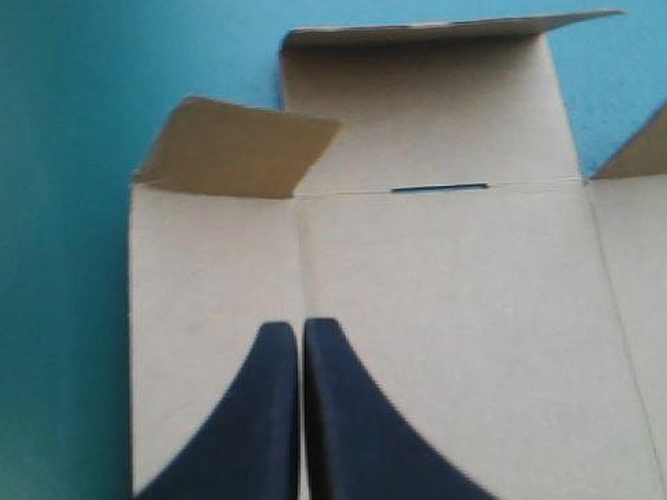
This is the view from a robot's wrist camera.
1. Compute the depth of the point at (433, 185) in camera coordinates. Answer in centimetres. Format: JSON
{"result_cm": 39.7}
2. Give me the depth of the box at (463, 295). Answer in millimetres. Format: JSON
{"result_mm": 383}
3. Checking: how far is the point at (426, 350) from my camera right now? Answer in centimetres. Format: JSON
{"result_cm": 38.1}
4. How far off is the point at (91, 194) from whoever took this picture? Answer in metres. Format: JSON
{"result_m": 0.369}
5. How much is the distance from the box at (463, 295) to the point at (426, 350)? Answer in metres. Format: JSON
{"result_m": 0.036}
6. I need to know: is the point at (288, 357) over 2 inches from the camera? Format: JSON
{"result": true}
